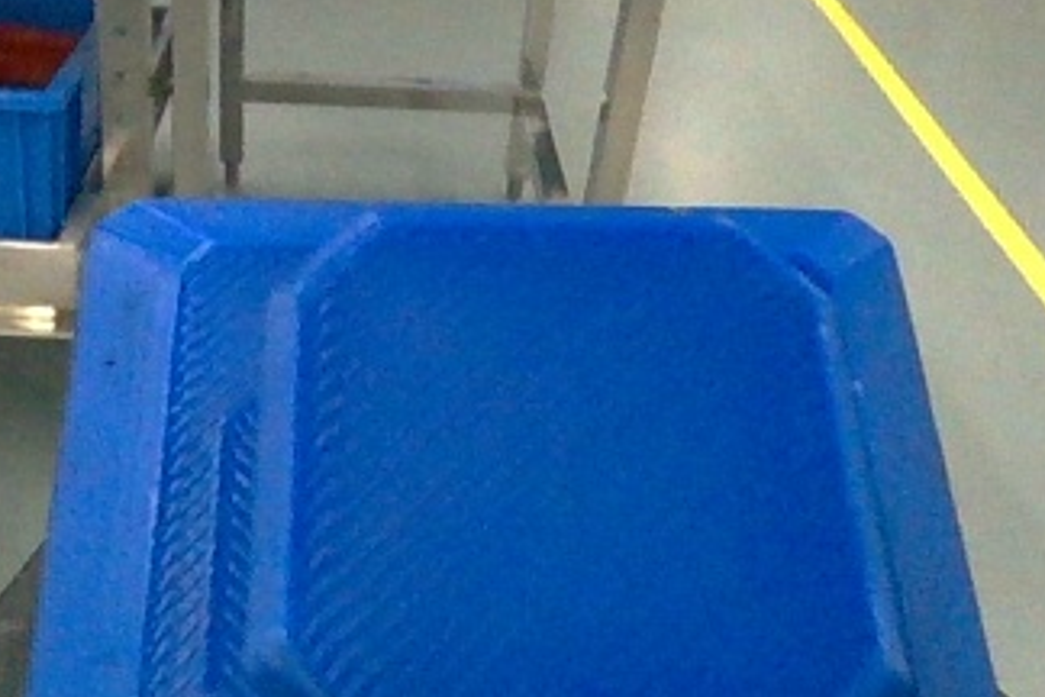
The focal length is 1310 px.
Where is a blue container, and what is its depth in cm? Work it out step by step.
Position in the image: (507, 614)
Opposite edges: (46, 585), (969, 585)
Apparent size = 969 - 46 = 923 px
Actual size: about 4.6 cm
Distance = focal length * actual size / apparent size = 1310 * 4.6 / 923 = 6.5 cm
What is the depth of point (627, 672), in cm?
6.1
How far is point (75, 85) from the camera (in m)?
1.311
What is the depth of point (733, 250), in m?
0.071
